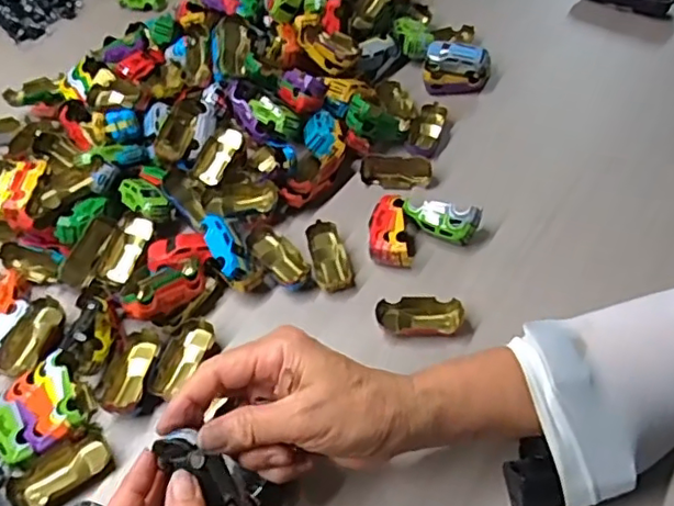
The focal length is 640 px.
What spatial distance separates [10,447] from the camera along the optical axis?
42.7 cm

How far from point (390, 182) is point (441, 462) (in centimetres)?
27.2

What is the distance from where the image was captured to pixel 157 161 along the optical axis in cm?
60.4

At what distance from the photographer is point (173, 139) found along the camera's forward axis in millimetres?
615

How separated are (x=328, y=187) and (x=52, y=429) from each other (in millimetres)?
295

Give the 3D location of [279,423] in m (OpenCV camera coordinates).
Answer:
(-0.030, 0.090, 0.337)

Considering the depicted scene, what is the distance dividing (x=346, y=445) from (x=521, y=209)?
0.292m

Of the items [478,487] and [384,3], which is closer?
[478,487]

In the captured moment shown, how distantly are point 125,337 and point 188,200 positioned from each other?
14.9 cm

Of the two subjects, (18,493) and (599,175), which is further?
(599,175)

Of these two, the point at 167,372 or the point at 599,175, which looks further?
the point at 599,175

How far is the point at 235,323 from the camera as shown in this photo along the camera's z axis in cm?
51.1

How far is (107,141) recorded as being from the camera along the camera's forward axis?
1.988 feet

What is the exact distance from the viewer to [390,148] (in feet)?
1.999

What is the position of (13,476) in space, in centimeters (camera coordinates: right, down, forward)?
(-21.4, 14.8, 42.7)

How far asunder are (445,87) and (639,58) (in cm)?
21.7

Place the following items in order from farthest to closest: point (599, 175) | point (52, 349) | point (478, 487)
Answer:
point (599, 175) > point (52, 349) > point (478, 487)

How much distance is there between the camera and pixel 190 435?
34.3 centimetres

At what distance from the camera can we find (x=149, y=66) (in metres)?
0.666

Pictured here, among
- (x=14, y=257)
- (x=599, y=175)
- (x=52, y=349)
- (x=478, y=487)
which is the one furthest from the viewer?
(x=599, y=175)

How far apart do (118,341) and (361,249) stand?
20.9cm

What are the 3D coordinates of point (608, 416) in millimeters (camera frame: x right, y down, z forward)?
(156, 94, 364)

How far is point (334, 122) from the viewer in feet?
1.963
